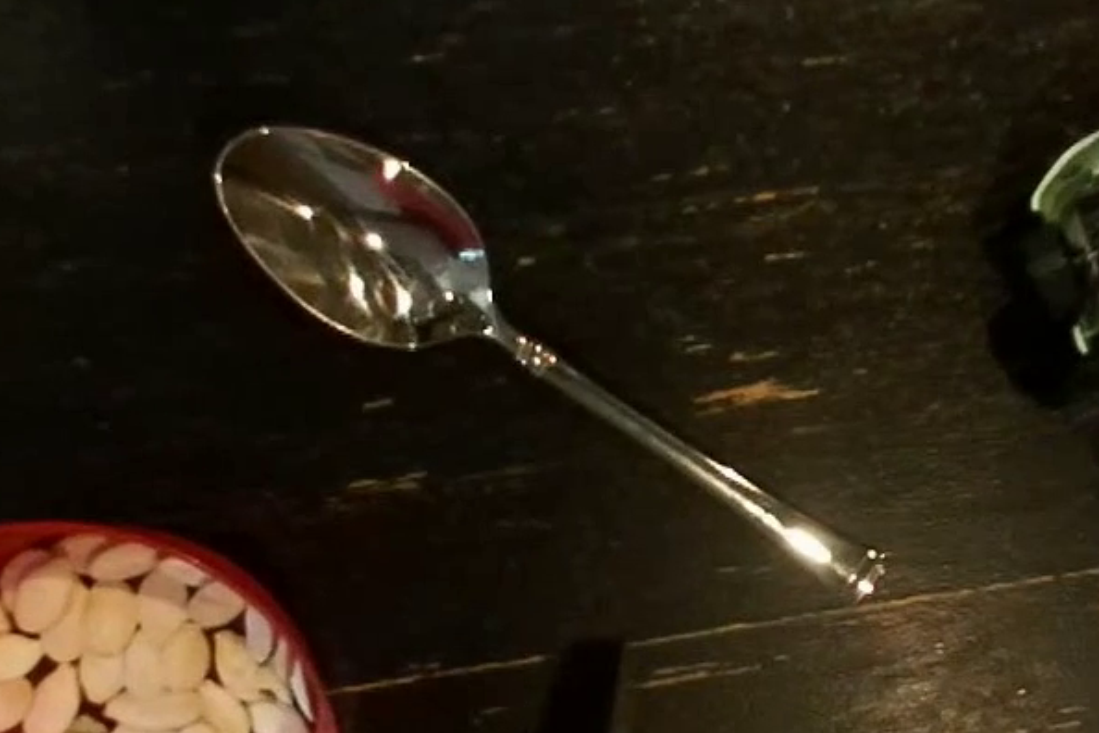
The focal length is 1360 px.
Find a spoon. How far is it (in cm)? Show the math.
Pixel: (352, 230)
Opposite edges: (225, 148), (876, 583)
Apparent span = sqrt((876 - 225)**2 + (583 - 148)**2) = 783 px
Real span ~ 19.6 cm
Depth = focal length * real span / apparent span = 1360 * 19.6 / 783 = 34.0 cm
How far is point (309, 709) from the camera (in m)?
0.35
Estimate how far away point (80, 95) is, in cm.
31.8
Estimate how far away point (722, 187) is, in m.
0.34
